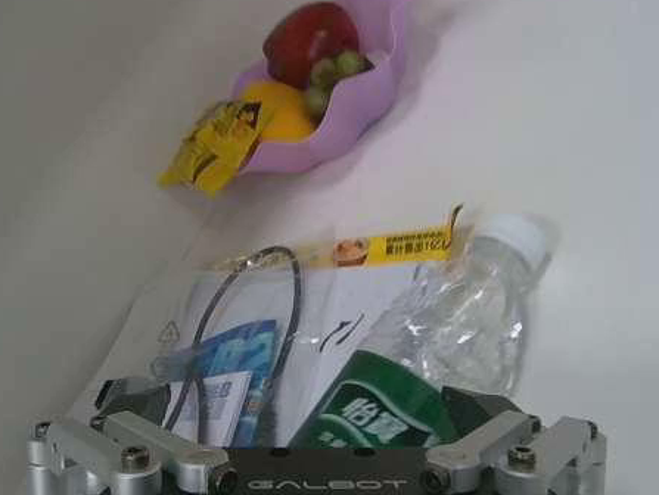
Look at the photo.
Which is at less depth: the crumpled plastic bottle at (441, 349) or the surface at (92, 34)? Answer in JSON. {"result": "crumpled plastic bottle at (441, 349)"}
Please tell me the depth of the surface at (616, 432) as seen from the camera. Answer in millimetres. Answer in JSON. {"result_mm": 221}
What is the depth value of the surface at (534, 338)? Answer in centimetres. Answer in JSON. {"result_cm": 26.3}
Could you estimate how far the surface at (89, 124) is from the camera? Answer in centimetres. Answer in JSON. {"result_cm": 49.0}
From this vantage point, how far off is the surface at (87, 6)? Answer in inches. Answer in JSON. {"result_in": 18.9}
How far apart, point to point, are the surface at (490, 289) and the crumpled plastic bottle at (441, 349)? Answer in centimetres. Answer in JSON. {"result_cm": 3.6}
